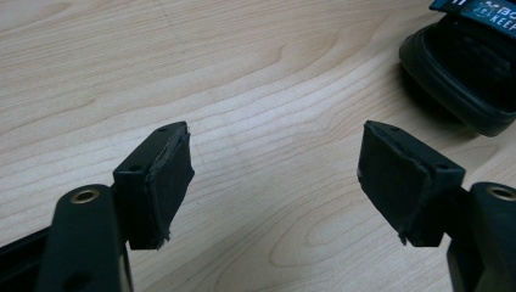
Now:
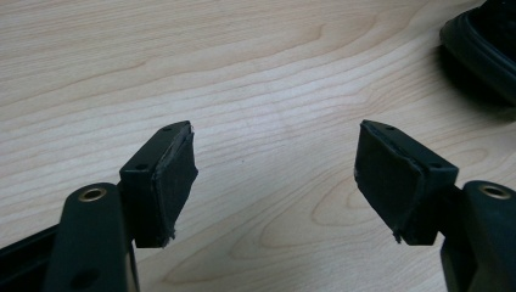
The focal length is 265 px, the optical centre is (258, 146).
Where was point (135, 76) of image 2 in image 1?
[84, 115]
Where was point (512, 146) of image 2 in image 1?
[472, 165]
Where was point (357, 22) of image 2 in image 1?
[318, 41]
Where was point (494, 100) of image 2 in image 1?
[455, 117]
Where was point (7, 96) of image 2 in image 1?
out of view
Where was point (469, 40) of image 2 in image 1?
[424, 63]
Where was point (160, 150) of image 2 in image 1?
on the gripper
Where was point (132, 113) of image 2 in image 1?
[80, 158]
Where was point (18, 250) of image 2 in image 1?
on the gripper
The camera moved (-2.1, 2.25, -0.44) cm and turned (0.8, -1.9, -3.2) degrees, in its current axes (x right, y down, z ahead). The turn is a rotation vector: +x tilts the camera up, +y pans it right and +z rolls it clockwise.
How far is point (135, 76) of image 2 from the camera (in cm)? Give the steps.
In image 1: (84, 115)
Lens distortion: small
Corrected for the turn = (84, 115) rotated by (-0.8, 1.9, 3.2) degrees = (98, 110)
Parallax in x = 98 - 135 = -37 px
Pixels from centre = 98 - 258 = -160 px
Depth = (focal length × move right - pixels from centre × move ahead) / parallax = (265 × (-2.1) - (-160) × (-0.44)) / (-37) = (-556.5 - 70.4) / (-37) = -626.9 / (-37) = 16.9 cm
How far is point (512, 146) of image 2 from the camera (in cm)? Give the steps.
In image 1: (472, 165)
Lens distortion: small
Corrected for the turn = (472, 165) rotated by (-0.8, 1.9, 3.2) degrees = (486, 182)
Parallax in y = 182 - 146 = 36 px
Pixels from centre = 182 - 146 = 36 px
Depth = (focal length × move down - pixels from centre × move ahead) / parallax = (265 × 2.25 - 36 × (-0.44)) / 36 = (596.25 - (-15.84)) / 36 = 612.09 / 36 = 17.0 cm
